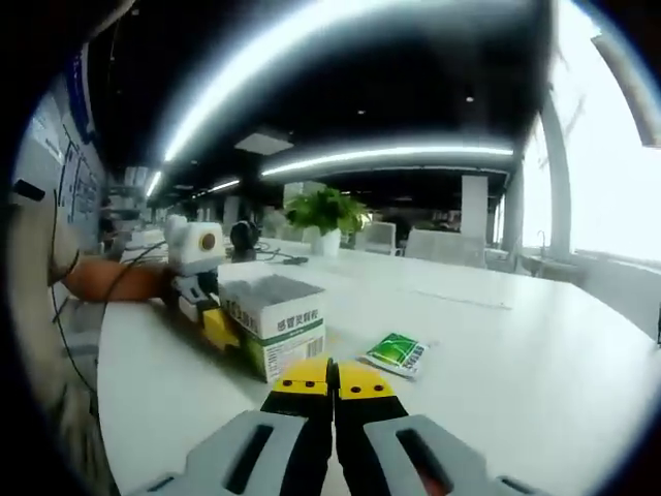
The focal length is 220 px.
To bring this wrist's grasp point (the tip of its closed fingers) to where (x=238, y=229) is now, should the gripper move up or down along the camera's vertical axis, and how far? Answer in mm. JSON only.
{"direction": "up", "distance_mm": 132}

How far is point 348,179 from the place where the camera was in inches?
204.81

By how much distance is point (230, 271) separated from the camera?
21.8cm

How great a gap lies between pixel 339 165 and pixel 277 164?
1.40 meters

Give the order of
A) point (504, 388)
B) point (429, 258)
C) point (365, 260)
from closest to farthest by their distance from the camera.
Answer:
point (504, 388), point (365, 260), point (429, 258)

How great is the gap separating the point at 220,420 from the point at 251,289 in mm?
123

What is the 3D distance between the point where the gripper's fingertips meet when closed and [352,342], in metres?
0.13

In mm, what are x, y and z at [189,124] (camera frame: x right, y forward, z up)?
(-2565, 2532, 2200)

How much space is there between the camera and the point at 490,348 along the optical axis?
218mm

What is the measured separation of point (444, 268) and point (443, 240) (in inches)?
11.59

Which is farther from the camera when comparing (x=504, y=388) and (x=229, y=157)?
(x=229, y=157)

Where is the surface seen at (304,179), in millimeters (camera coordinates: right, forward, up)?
(-946, 5276, 1916)

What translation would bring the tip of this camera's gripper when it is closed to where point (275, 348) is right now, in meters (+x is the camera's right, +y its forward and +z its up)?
(-0.065, 0.033, -0.021)

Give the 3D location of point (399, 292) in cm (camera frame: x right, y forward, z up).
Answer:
(13.1, 48.1, -8.7)

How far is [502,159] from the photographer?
3234mm

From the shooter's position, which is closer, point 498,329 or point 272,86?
point 498,329

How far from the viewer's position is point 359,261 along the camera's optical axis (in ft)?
3.00

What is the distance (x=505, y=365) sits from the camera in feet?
0.57

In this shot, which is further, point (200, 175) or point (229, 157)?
point (200, 175)

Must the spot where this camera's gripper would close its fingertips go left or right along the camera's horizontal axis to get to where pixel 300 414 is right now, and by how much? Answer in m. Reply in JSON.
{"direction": "left", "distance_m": 0.026}

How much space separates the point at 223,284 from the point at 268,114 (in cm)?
356.6

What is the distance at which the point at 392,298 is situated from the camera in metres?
0.44

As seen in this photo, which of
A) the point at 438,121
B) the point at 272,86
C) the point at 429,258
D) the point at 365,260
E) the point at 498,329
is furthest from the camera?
the point at 438,121

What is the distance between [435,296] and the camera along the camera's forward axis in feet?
1.54

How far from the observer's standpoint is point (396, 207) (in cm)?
489.2

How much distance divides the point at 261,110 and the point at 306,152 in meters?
1.55

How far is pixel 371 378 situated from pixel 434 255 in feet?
3.82
